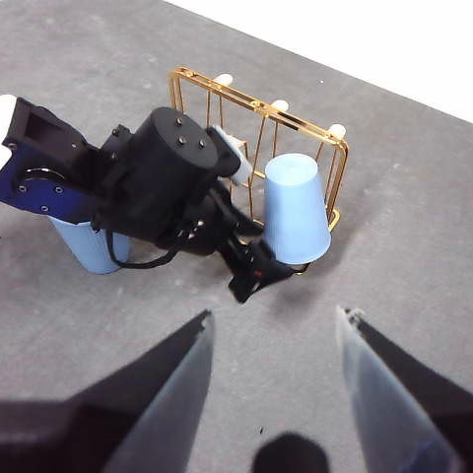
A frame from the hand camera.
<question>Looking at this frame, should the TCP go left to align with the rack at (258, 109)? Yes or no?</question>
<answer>Yes</answer>
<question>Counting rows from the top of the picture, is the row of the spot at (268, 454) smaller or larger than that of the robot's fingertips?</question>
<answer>Larger</answer>
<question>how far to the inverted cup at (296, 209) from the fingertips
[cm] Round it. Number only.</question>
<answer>32</answer>
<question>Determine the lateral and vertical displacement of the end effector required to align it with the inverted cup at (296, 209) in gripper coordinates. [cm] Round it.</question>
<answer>right: 1, down: 6</answer>
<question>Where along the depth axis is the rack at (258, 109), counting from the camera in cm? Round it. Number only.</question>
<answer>46</answer>
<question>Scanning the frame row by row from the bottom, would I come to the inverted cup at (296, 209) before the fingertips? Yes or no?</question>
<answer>No</answer>
